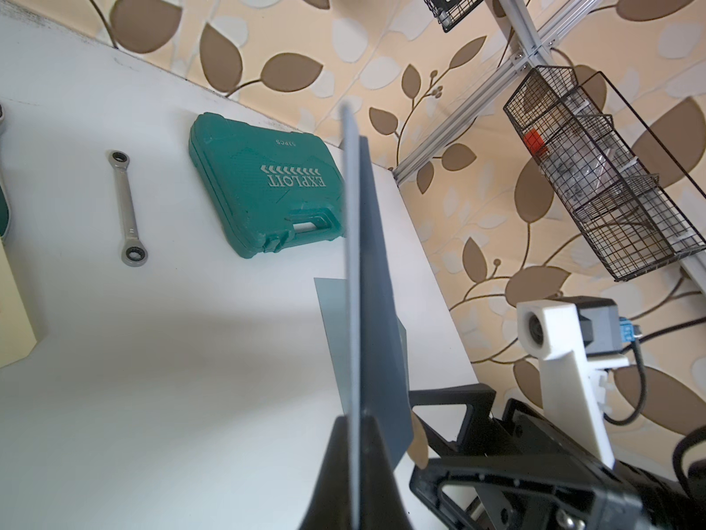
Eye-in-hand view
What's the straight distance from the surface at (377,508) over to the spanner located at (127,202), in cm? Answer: About 38.7 centimetres
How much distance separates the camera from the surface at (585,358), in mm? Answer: About 180 millimetres
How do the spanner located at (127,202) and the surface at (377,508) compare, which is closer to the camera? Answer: The surface at (377,508)
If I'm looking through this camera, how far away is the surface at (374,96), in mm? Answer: About 658 millimetres
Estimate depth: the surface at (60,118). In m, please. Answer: About 0.329 metres
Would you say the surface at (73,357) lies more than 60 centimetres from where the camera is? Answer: No
